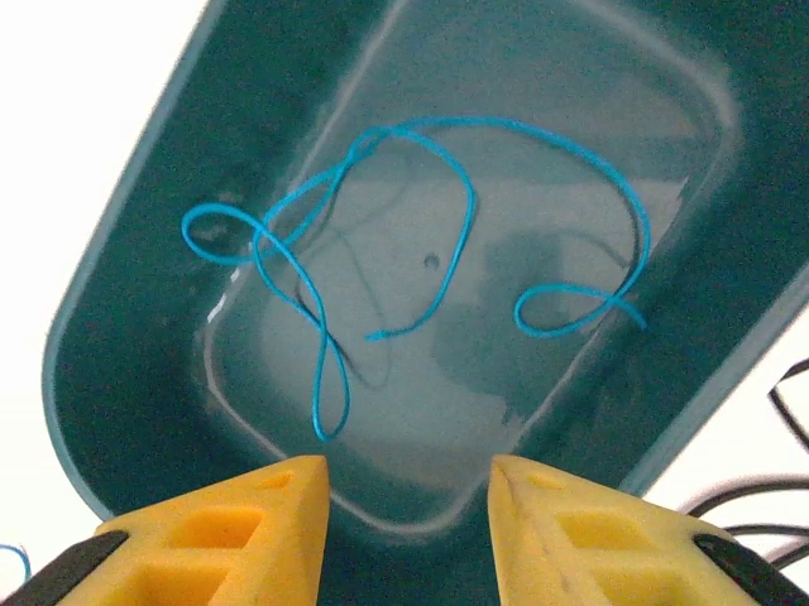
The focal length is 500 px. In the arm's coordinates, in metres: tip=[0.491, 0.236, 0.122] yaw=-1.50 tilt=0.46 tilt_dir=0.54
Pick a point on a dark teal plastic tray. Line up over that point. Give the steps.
Dark teal plastic tray: pixel (178, 366)
Where the gripper would land: (465, 375)
Error right in the picture ≈ -0.117 m
Error up in the picture ≈ 0.000 m
Picture right, in the arm's axes = (cos(yaw), sin(yaw)) = (cos(-1.50), sin(-1.50)) = (0.071, -0.997)
Picture up, in the arm's axes = (-sin(yaw), cos(yaw)) = (0.997, 0.071)
Move = error right · picture right + error up · picture up = -0.117 · (0.071, -0.997) + 0.000 · (0.997, 0.071) = (-0.008, 0.117) m
New position = tip + move = (0.491, 0.236) + (-0.008, 0.117) = (0.483, 0.353) m
Distance to move = √((-0.008)² + 0.117²) = 0.117 m
Lined up already (within 0.02 m)? 0.117 ≥ 0.02, so no
